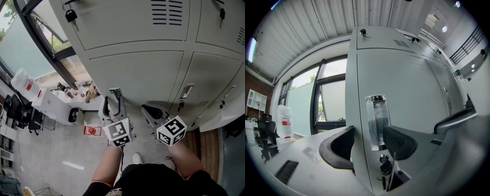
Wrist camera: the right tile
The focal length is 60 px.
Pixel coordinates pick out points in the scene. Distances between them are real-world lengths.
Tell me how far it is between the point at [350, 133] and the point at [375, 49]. Approximately 24.0 cm
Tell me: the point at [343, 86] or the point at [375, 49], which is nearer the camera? The point at [375, 49]
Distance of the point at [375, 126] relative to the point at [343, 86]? Approximately 105.7 cm
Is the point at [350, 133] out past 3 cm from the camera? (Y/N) Y
